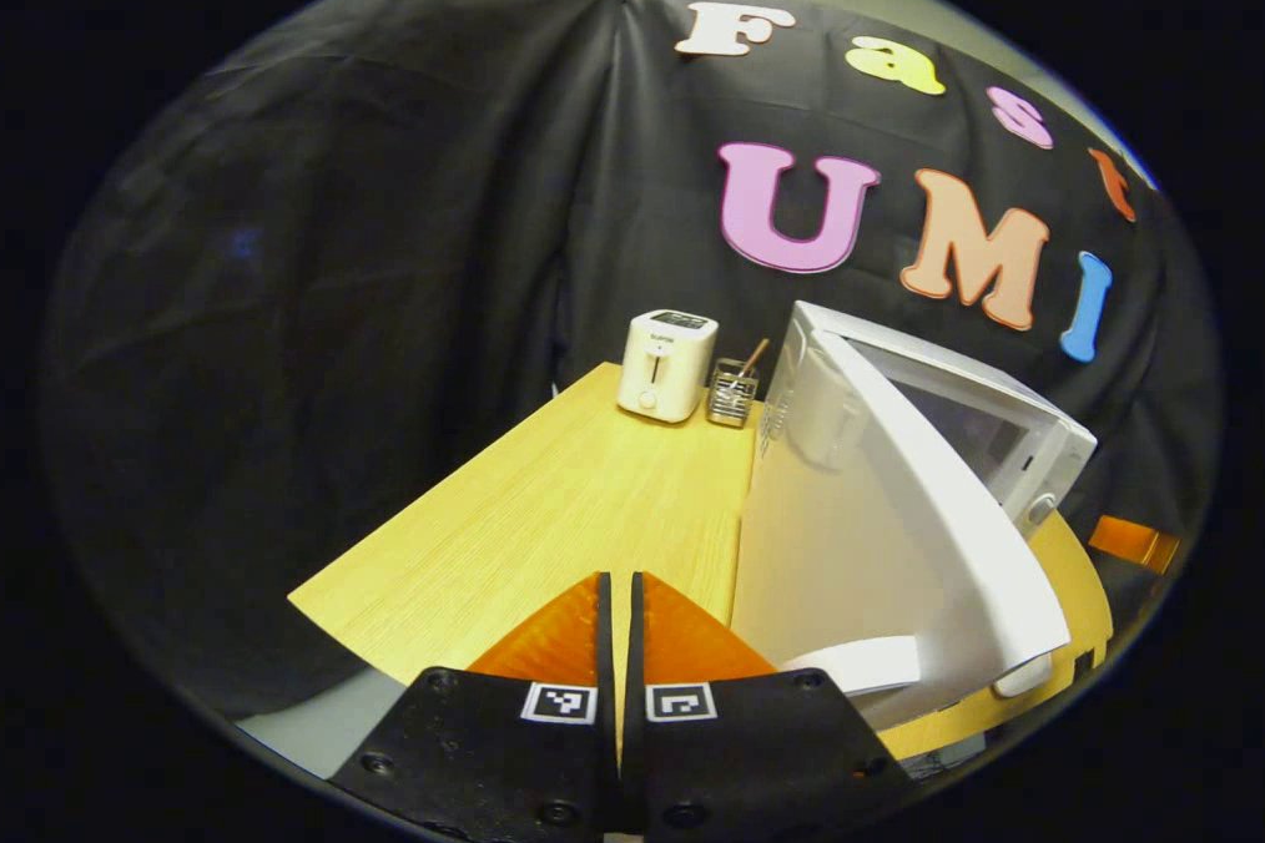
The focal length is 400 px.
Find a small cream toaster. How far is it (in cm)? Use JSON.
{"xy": [670, 366], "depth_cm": 59.4}
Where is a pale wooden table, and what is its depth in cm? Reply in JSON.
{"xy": [563, 513], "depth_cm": 39.6}
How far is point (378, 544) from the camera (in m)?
0.295
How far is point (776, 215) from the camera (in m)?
0.650
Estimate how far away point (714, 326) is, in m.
0.677
